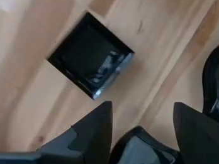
Let's figure out how wide the square dish at (90, 55) is. Tell me briefly. -> roughly 6 cm
Distance of the square dish at (90, 55) from the lens? Answer in a sentence. -> I'd estimate 21 cm.
what depth is the small glossy dish at (139, 163) at
Tell me briefly. -> Estimated at 20 cm.
